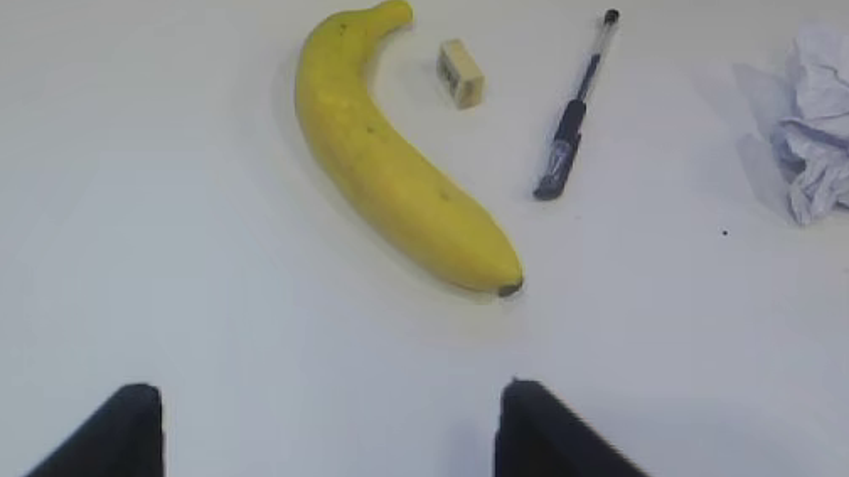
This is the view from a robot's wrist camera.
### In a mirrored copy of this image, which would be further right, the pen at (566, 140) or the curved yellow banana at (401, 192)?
the curved yellow banana

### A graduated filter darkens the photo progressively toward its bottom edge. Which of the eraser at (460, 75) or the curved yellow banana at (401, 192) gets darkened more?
the curved yellow banana

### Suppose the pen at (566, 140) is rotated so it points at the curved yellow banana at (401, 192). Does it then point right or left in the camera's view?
left

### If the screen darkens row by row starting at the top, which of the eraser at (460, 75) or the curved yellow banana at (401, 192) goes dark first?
the eraser

